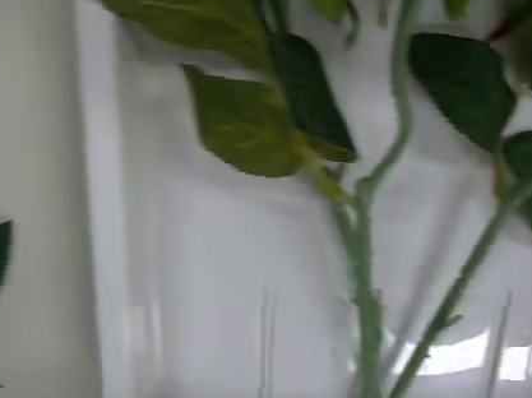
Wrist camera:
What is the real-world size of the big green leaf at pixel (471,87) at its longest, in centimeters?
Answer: Approx. 4.7 centimeters
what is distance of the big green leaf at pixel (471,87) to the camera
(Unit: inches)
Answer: Approx. 7.5 inches
